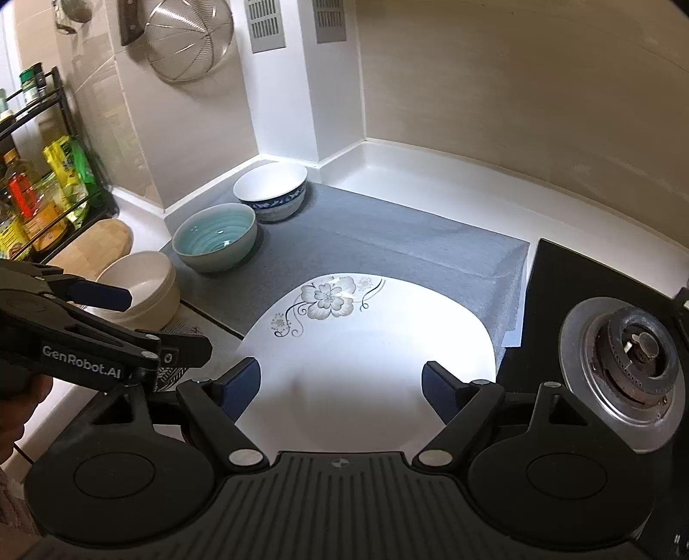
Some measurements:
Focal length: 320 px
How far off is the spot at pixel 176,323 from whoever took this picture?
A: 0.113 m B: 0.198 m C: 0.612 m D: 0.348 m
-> D
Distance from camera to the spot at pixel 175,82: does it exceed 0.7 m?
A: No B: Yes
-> A
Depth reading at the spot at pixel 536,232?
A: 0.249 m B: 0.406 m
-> B
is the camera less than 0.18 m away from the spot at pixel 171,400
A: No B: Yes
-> B
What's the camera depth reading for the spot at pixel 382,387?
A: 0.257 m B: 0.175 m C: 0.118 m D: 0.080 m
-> A
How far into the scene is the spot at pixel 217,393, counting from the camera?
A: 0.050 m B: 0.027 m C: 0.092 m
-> C
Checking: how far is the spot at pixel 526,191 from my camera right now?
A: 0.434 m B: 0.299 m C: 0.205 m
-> A
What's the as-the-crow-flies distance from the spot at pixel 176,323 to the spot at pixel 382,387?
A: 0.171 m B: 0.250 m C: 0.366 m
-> B
